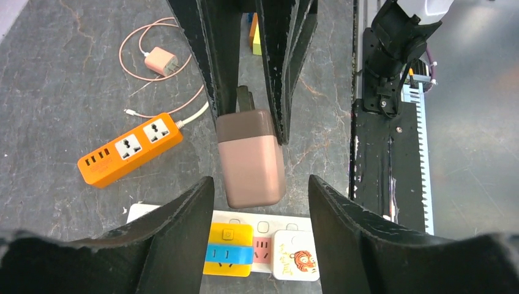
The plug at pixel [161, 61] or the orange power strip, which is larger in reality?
the orange power strip

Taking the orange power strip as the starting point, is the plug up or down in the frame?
up

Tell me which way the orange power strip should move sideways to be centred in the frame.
right

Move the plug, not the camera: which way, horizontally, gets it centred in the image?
right

